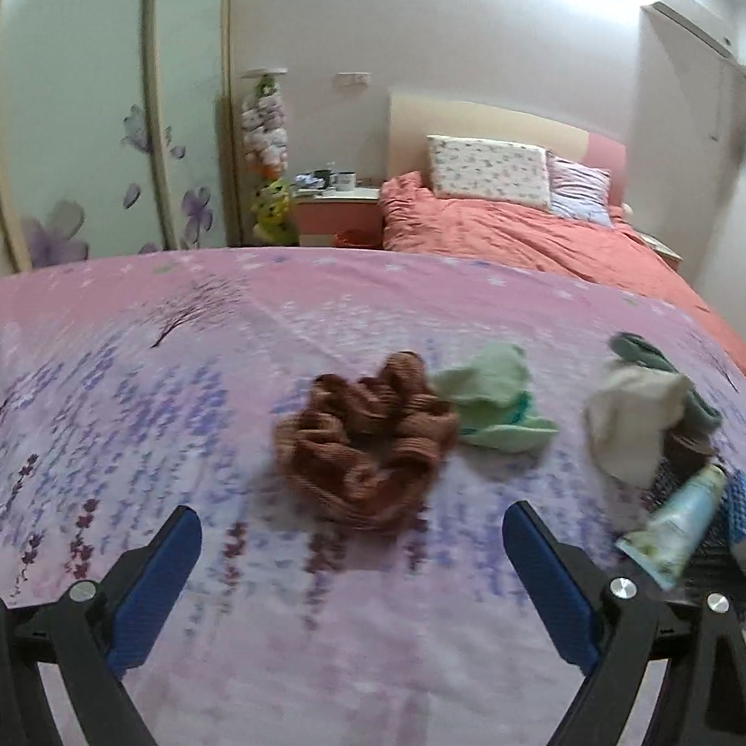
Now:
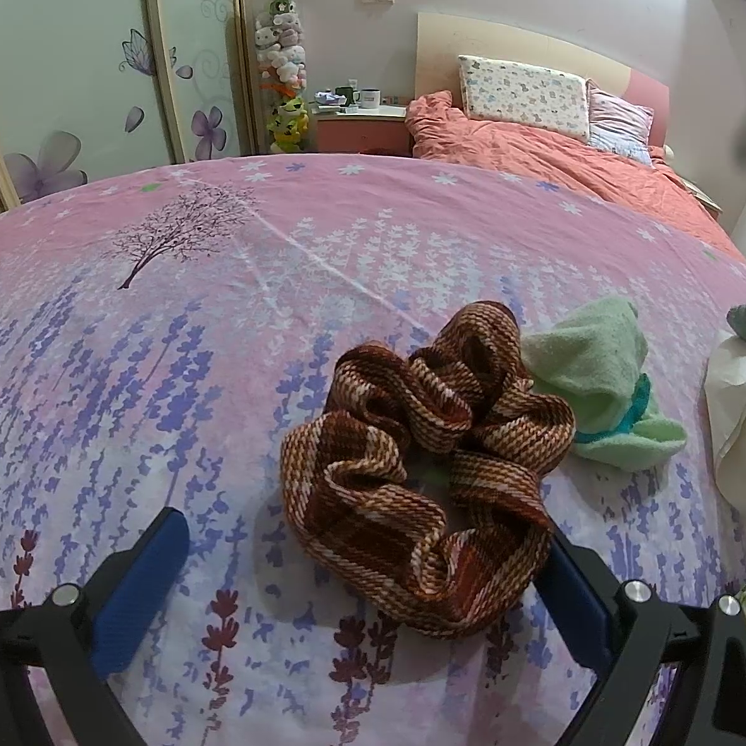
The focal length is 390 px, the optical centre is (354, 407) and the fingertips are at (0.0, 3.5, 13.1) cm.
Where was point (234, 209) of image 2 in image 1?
[234, 293]
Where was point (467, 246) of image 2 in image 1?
[404, 318]
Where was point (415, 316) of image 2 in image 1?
[362, 367]
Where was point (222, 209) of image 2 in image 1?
[225, 292]
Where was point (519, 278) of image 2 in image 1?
[440, 338]
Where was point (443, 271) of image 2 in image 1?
[384, 337]
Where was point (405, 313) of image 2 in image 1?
[355, 365]
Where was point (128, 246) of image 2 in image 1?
[153, 316]
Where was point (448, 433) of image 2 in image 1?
[373, 419]
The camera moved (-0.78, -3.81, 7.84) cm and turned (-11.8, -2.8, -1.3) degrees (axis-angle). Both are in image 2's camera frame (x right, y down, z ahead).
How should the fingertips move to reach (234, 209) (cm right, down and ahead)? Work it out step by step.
In image 1: (234, 293)
Lens distortion: too large to triangulate
Estimated depth ≈ 23.6 cm
Right of the camera ≈ -8.3 cm
Down from the camera ≈ -13.7 cm
From the fingertips = (right, down, depth) − fingertips = (-8.3, -13.7, 23.6) − (0.0, 3.5, 13.1) = (-8.3, -17.2, 10.5) cm
Between the fingers? no
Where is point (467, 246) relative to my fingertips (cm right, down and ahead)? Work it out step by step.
In image 1: (404, 318)
Lens distortion: too large to triangulate
Estimated depth ≈ 20.6 cm
Right of the camera ≈ 6.6 cm
Down from the camera ≈ -9.3 cm
From the fingertips = (right, down, depth) − fingertips = (6.6, -9.3, 20.6) − (0.0, 3.5, 13.1) = (6.6, -12.8, 7.5) cm
Between the fingers? no
